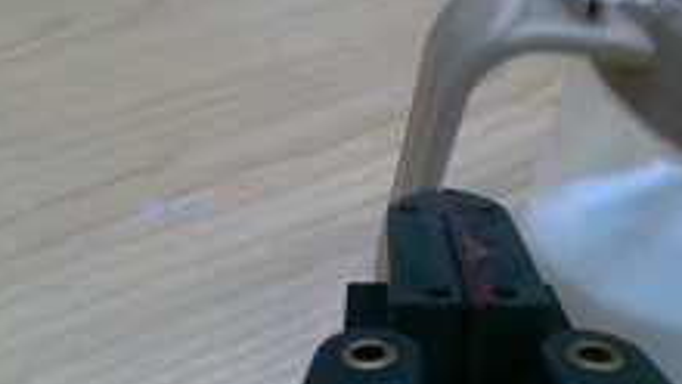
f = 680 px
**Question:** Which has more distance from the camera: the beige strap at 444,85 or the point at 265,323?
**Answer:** The point at 265,323.

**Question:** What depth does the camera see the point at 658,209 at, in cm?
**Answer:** 10.5 centimeters.

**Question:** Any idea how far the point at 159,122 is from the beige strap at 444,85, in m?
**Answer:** 0.134 meters.

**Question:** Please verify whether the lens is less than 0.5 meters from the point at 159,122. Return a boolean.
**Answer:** True

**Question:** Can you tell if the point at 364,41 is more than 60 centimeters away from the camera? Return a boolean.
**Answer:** False

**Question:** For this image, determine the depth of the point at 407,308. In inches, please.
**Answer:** 3.1 inches.

